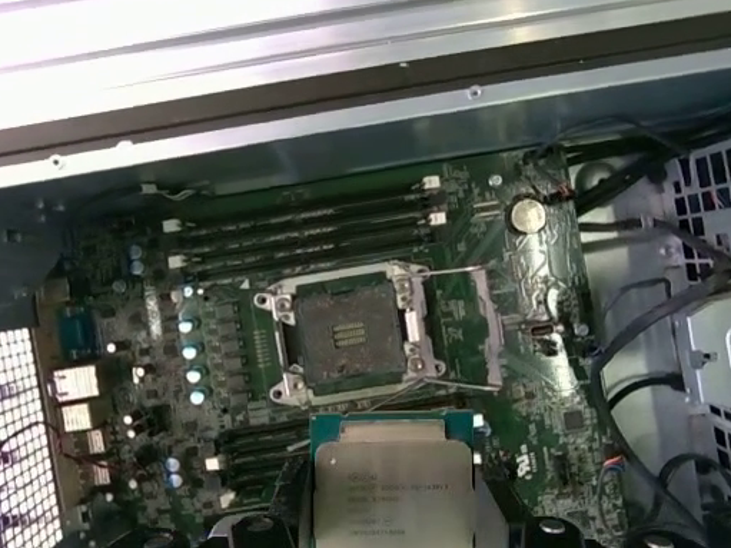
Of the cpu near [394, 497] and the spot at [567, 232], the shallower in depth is the cpu near [394, 497].
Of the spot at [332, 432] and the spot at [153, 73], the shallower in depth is the spot at [332, 432].
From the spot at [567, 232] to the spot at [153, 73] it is 27.2 cm.
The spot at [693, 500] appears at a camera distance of 35.1 cm.
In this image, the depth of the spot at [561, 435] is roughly 33.5 cm.
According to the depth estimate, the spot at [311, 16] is 35.2 cm from the camera.
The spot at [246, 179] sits 31.2 cm from the camera.
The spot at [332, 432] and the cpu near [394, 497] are 2.4 cm apart.
